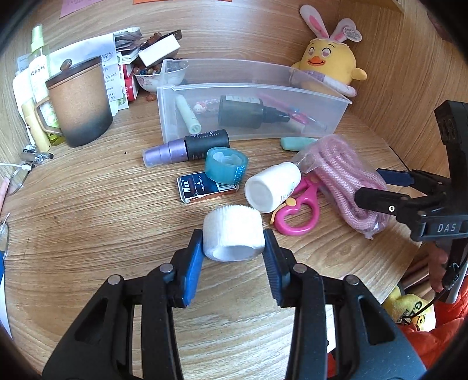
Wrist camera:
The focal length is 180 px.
What's the grasp width for the white roll located at x=234, y=237? (Unit: inches) Return JSON.
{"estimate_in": 1.4}
Work out which of the white roll located at x=234, y=237 and the bin located at x=249, y=88 is closer to the camera. Return JSON.
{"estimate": "white roll"}
